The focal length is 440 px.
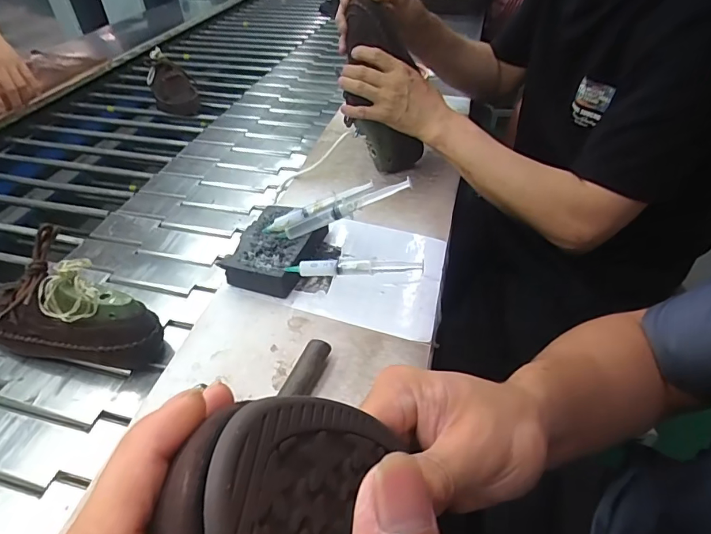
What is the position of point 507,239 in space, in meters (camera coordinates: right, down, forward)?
(0.253, -0.045, 0.736)

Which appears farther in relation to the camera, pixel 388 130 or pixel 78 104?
pixel 78 104

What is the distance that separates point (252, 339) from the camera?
0.46 meters

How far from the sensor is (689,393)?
356 millimetres

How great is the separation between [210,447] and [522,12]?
87.1cm

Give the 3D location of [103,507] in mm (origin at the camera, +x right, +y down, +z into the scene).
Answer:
(-61, 58, 107)

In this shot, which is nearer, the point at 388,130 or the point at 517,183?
the point at 517,183

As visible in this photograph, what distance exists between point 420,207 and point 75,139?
77.0cm

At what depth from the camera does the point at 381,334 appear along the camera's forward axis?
463mm

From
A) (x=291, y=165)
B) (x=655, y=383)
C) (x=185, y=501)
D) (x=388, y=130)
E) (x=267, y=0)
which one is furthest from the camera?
(x=267, y=0)

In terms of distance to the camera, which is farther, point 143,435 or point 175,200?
point 175,200

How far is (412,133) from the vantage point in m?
0.63

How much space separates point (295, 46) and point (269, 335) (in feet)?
4.03

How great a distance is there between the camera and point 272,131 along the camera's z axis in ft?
3.11

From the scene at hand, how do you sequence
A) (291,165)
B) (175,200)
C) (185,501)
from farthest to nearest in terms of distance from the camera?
(291,165)
(175,200)
(185,501)

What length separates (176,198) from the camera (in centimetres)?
76.0

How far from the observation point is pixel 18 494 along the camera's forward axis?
405mm

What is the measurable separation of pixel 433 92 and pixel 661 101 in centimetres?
26.5

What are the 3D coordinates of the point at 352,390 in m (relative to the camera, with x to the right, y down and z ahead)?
(-0.003, 0.117, 0.419)

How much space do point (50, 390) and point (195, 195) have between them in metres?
0.39

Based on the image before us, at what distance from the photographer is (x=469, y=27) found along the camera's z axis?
144.8cm

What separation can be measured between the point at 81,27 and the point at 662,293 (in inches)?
106.75

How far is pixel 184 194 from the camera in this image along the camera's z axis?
2.523 feet
